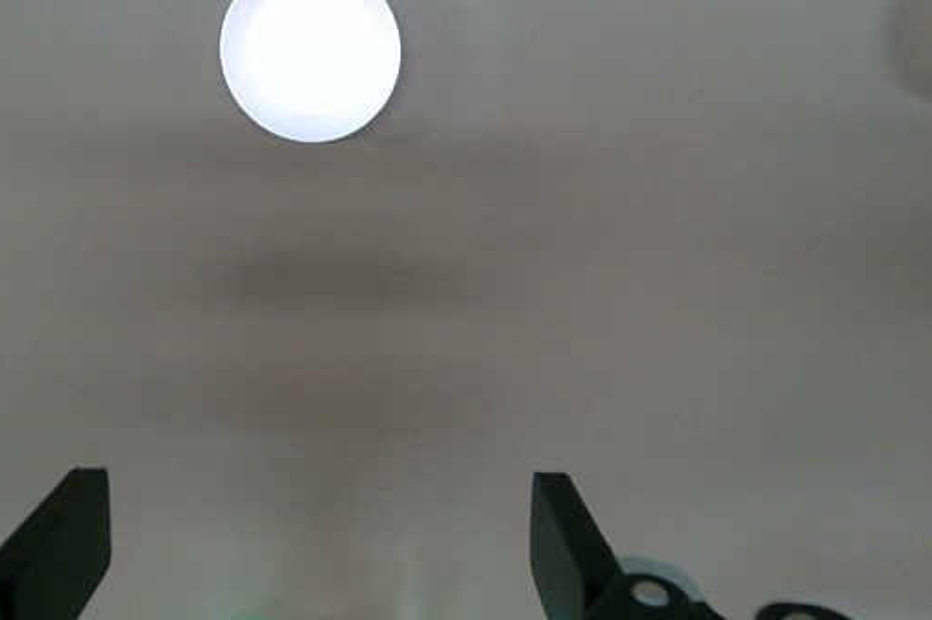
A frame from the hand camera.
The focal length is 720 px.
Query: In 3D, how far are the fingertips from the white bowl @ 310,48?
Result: 0.391 m
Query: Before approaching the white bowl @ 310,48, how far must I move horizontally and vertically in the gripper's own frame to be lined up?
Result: left: 0.032 m and up: 0.149 m
